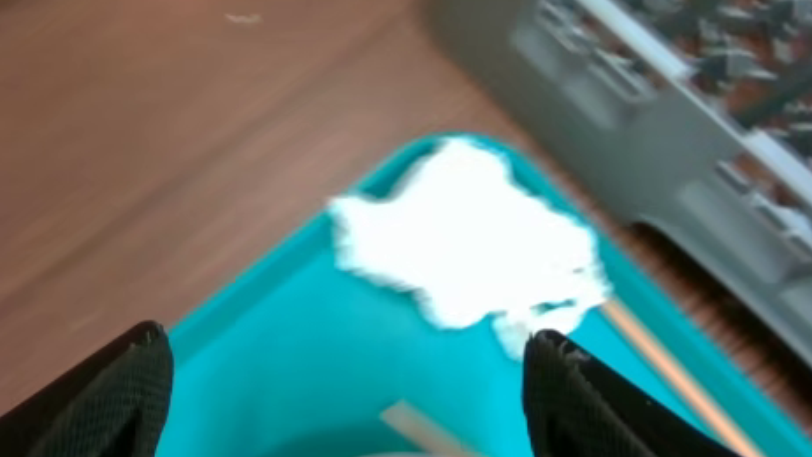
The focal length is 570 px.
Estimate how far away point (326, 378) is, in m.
0.262
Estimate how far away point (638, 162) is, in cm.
24.3
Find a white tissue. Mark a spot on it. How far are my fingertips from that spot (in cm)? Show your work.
Where the fingertips would meet: pixel (343, 352), depth ≈ 9.5 cm
White tissue: pixel (463, 239), depth ≈ 25.0 cm
Forward = object depth − fingertip depth = 25.0 − 9.5 = 15.5 cm
Right of the fingertips ≈ 5.0 cm
Down from the fingertips ≈ 0.5 cm
Distance = √(forward² + right² + down²) = √(15.5² + 5.0² + 0.5²) = 16.3 cm
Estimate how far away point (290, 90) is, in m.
0.318
